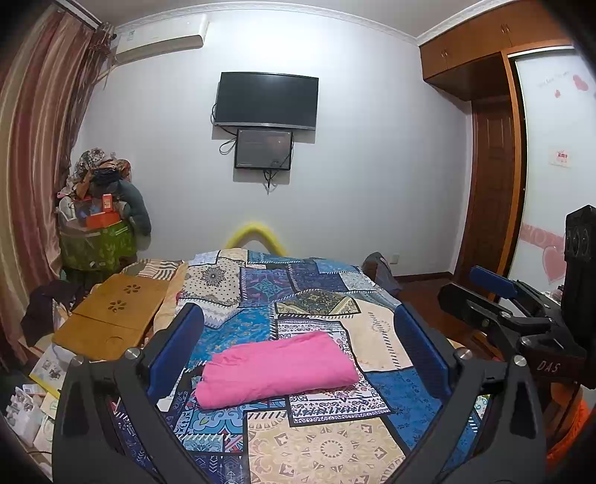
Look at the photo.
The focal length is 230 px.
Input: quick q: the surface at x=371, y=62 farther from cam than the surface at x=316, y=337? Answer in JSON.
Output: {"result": true}
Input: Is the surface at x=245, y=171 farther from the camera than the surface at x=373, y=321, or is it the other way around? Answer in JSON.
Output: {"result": "surface at x=245, y=171"}
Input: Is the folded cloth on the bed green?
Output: No, the folded cloth on the bed is pink.
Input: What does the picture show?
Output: It shows a cluttered bedroom with a folded pink cloth on a patterned bed, seen past black and blue gripper parts.
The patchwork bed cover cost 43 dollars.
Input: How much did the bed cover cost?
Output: 43 dollars
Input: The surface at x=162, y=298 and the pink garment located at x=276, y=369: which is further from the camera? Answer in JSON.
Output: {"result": "surface at x=162, y=298"}
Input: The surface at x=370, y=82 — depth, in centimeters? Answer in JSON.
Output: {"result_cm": 153.1}
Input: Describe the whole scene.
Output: A bedroom has a bed with a blue and beige patchwork-patterned cover and a folded pink cloth on top. A screen is mounted on the white wall, with striped curtains and piled belongings on the left and wooden cabinets on the right. Black robotic gripper parts with blue pads show in the foreground.
